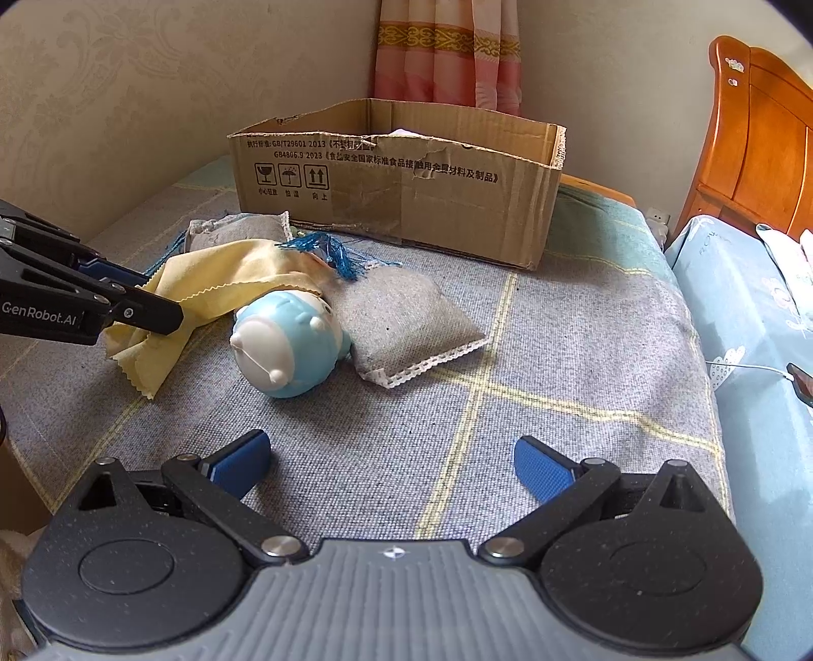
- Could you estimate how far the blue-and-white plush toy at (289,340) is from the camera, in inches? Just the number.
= 5.5
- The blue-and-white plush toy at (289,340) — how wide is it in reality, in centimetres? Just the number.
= 4.5
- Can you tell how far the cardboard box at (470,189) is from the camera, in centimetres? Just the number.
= 21.5
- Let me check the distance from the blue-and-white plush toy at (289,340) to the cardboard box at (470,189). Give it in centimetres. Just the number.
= 14.9
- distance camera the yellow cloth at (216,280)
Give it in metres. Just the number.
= 0.196
